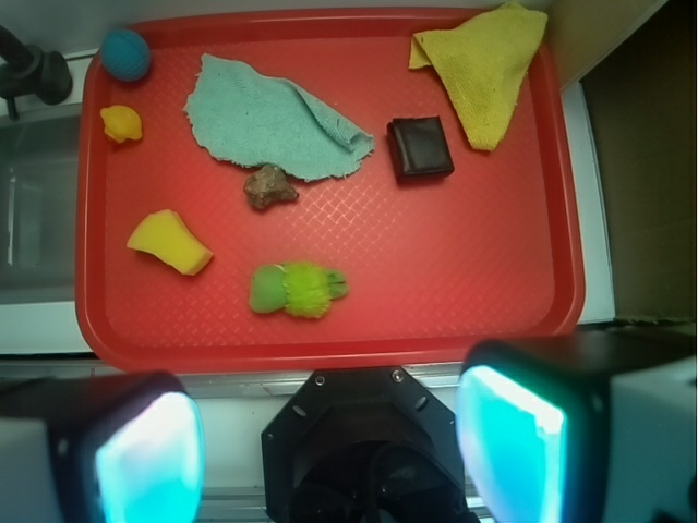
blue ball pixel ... (125, 56)
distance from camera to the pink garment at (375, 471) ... no pink garment in view
